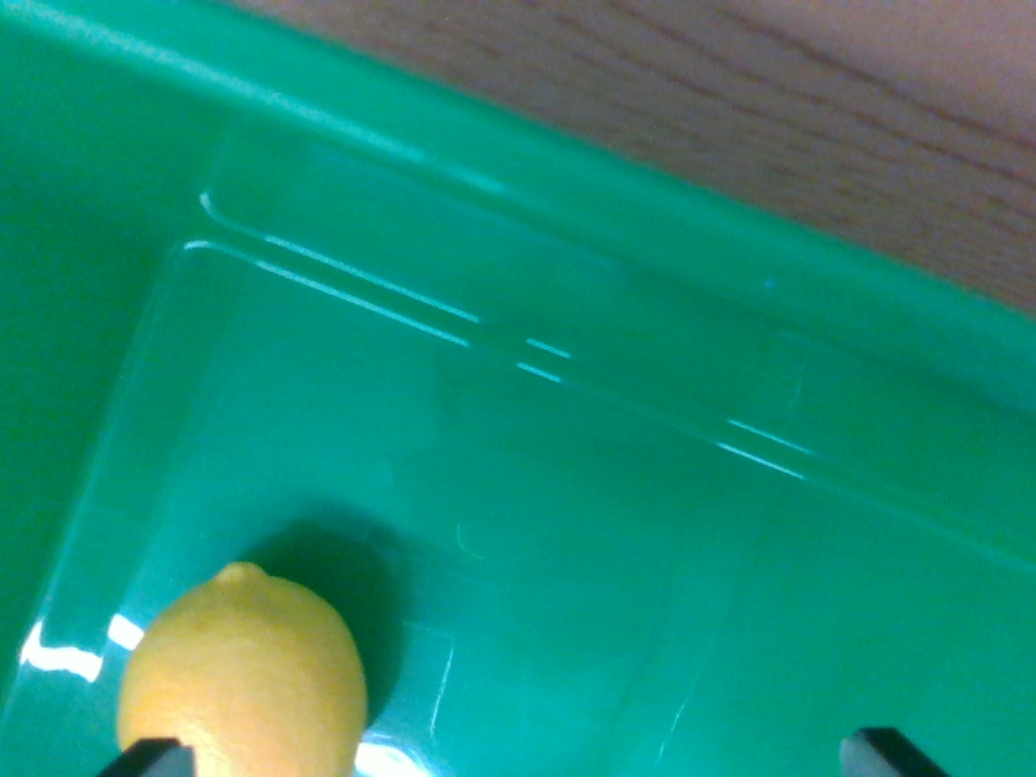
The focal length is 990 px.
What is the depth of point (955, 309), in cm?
11.9
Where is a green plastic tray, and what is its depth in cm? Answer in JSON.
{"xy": [649, 473], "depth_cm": 25.0}
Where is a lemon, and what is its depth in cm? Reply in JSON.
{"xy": [246, 672], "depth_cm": 20.6}
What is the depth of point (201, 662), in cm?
20.6
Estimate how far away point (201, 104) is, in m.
0.125
